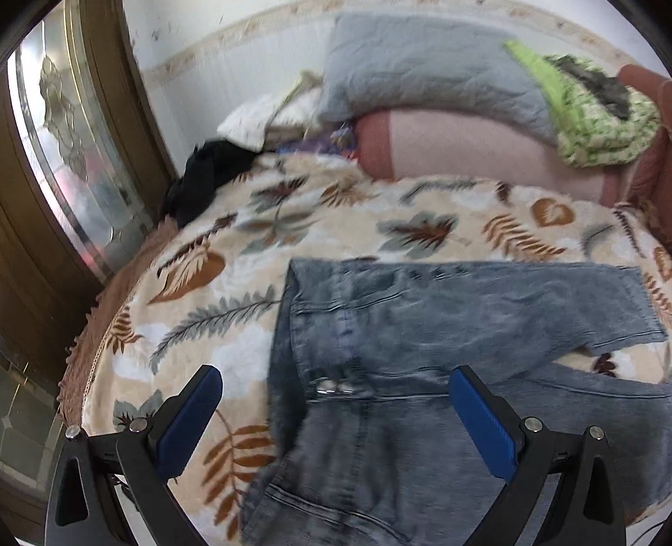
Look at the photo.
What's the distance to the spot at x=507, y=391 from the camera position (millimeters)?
198 mm

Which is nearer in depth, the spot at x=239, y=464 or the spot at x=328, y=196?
the spot at x=239, y=464

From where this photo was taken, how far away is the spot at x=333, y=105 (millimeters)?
564 mm

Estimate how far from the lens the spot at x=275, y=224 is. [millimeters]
491 mm

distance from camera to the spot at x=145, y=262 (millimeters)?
492 mm

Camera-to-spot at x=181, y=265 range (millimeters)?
420 mm

